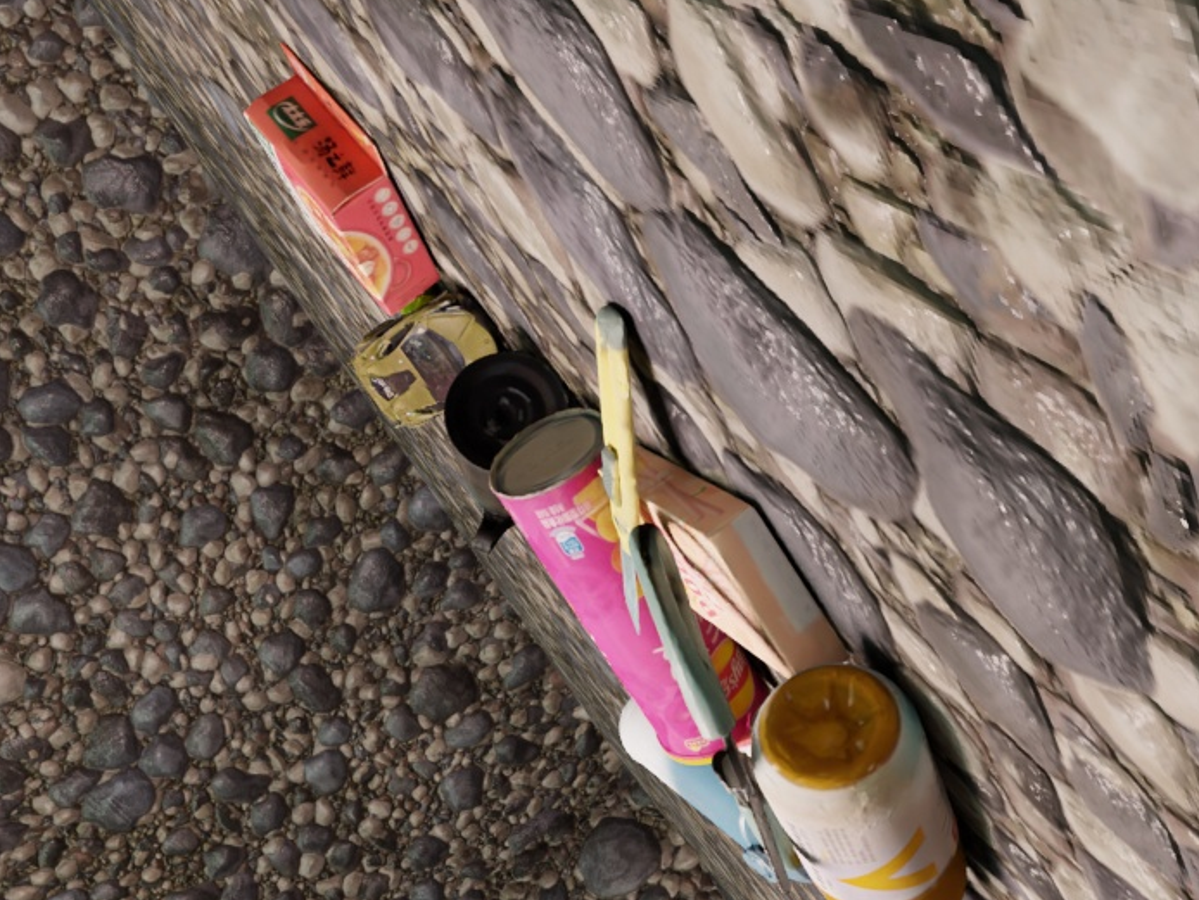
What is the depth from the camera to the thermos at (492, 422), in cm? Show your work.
Edge pixels: (558, 376), (479, 530)
Physical size parallel to the image plane ~ 10.6 cm
Apparent size = sqrt((558 - 479)**2 + (530 - 376)**2) = 173 px
Focal length ~ 1590 px
Depth = focal length * physical size / apparent size = 1590 * 10.6 / 173 = 97.4 cm
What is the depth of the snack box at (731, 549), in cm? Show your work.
Edge pixels: (641, 446), (789, 676)
Physical size parallel to the image plane ~ 12.4 cm
Apparent size = sqrt((789 - 641)**2 + (676 - 446)**2) = 274 px
Depth = focal length * physical size / apparent size = 1590 * 12.4 / 274 = 72.0 cm
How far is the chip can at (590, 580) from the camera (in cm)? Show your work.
Edge pixels: (535, 421), (738, 742)
Physical size parallel to the image plane ~ 20.6 cm
Apparent size = sqrt((738 - 535)**2 + (742 - 421)**2) = 380 px
Depth = focal length * physical size / apparent size = 1590 * 20.6 / 380 = 86.2 cm
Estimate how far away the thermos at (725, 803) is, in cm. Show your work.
Edge pixels: (620, 712), (807, 883)
Physical size parallel to the image plane ~ 15.7 cm
Apparent size = sqrt((807 - 620)**2 + (883 - 712)**2) = 253 px
Depth = focal length * physical size / apparent size = 1590 * 15.7 / 253 = 98.7 cm
